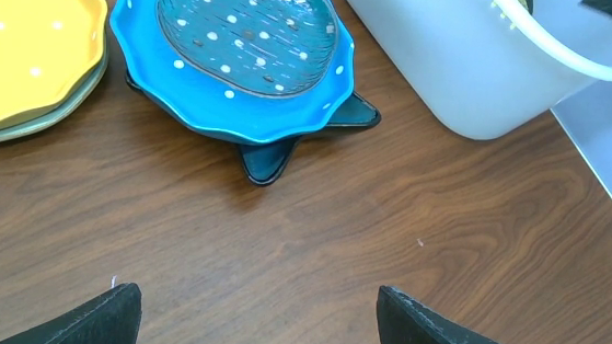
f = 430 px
Operator: To get the blue white-dotted plate @ (276,80) onto the yellow gridded plate @ (15,25), is the required image direction down or up?
Robot: up
Operator: From the camera's viewpoint, is the gripper to the left of the yellow gridded plate @ (15,25)?
Robot: no
Operator: From the camera's view, does the yellow gridded plate @ (15,25) sit to the right or to the left of the blue white-dotted plate @ (276,80)?
Robot: left
